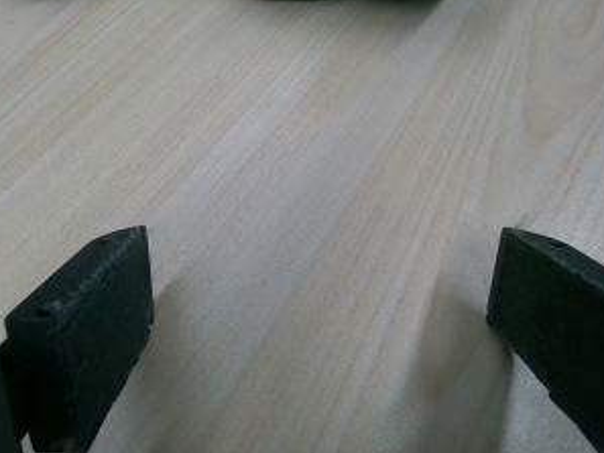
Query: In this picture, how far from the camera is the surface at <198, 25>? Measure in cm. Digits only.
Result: 15
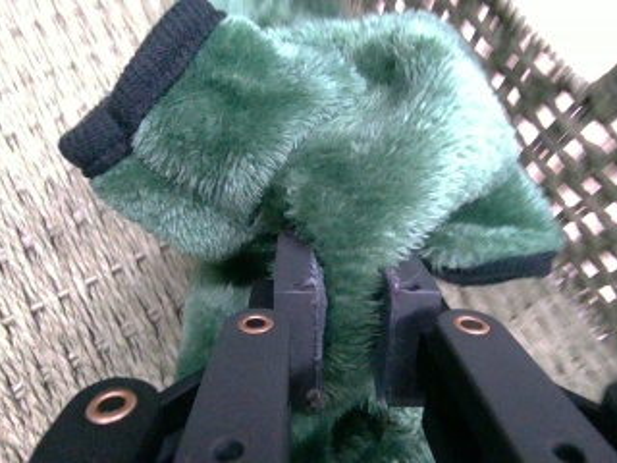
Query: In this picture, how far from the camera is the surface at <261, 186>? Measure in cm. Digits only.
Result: 10
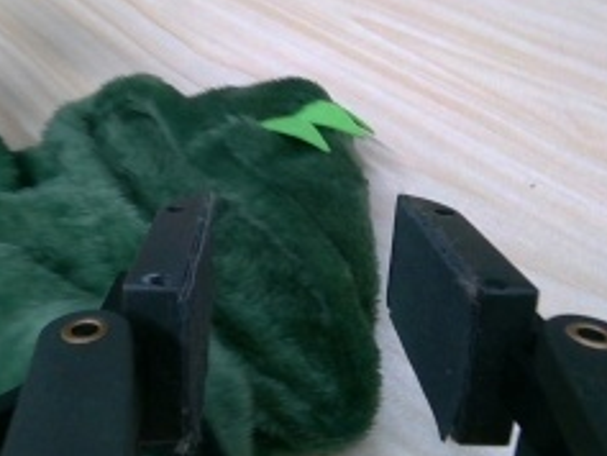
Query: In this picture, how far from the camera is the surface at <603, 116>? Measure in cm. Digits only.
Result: 21
